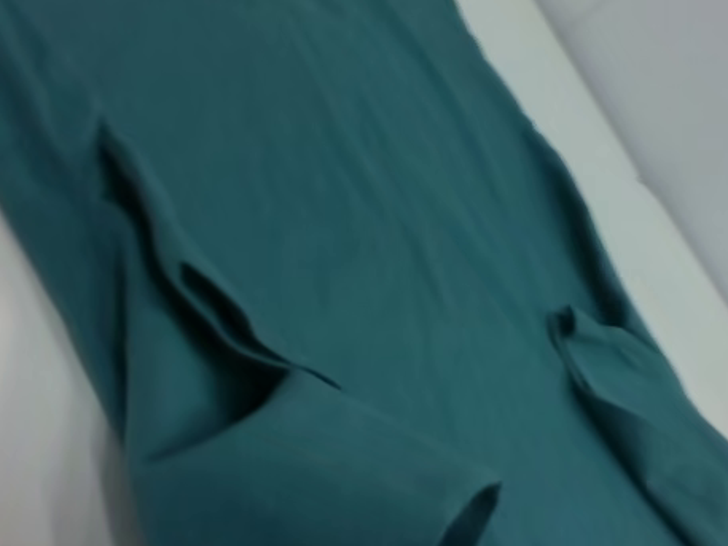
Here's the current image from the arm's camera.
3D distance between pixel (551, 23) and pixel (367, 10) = 49.6 centimeters
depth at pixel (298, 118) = 43.5 centimeters
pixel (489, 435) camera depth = 39.8 centimeters
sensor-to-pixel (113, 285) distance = 28.3 centimeters
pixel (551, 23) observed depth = 103.2 centimeters
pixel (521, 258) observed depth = 53.0 centimeters
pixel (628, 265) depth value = 72.7 centimeters
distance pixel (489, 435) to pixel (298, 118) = 16.2 centimeters
